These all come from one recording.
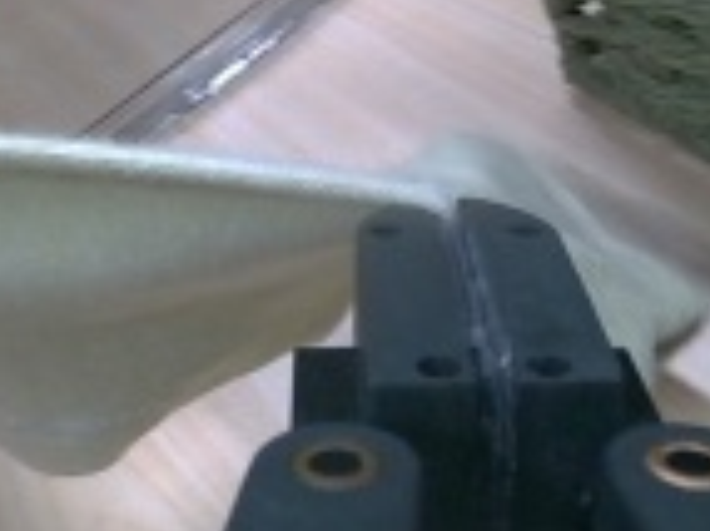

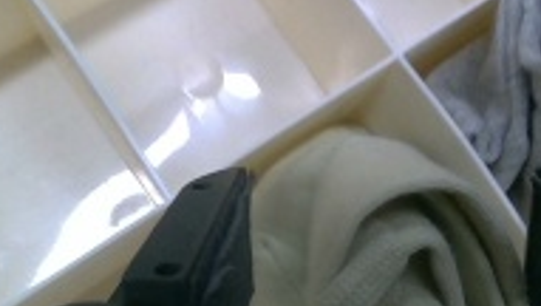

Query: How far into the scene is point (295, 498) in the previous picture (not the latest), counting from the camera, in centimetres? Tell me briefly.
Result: The depth is 6.4 cm.
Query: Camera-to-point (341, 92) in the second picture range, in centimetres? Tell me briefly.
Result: 12.9 cm, roughly.
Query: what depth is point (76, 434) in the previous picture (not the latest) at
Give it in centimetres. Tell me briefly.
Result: Depth: 14.5 cm.
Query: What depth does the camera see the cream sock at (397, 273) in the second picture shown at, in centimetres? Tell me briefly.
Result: Looks like 9.5 cm.
